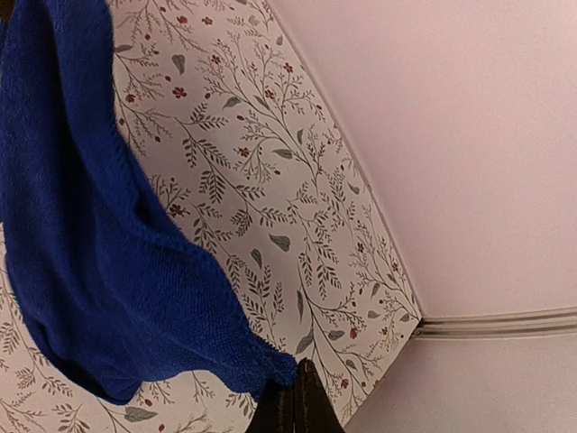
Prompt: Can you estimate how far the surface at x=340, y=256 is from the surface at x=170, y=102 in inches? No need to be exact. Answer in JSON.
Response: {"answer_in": 12}

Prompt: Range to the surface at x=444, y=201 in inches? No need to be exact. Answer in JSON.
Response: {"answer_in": 17}

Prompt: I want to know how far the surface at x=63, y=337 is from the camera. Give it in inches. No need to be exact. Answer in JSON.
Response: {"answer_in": 7}

